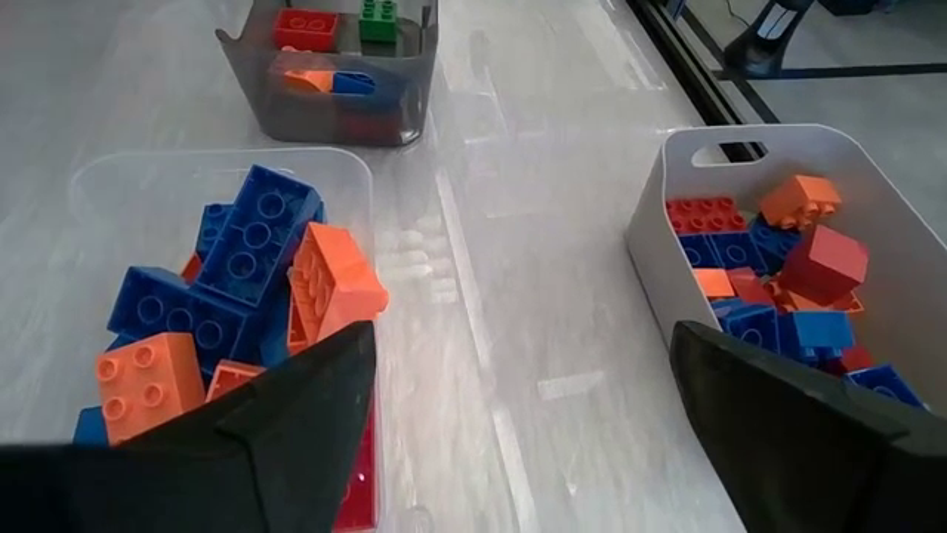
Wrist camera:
Prompt: Which way along the image's horizontal axis does the red block at (x=826, y=261) need to go to meet the blue block at (x=277, y=202)? Select left or right.
1: right
2: left
Response: 2

Prompt: Select right or left: which side of the red block at (x=826, y=261) is the orange block at (x=145, y=372) on in the image?
1: left
2: right
Response: 1

Prompt: The red block at (x=826, y=261) is the destination. Which way should the small red plastic cube at (x=304, y=30) be pushed: left or right?
1: right
2: left
Response: 1

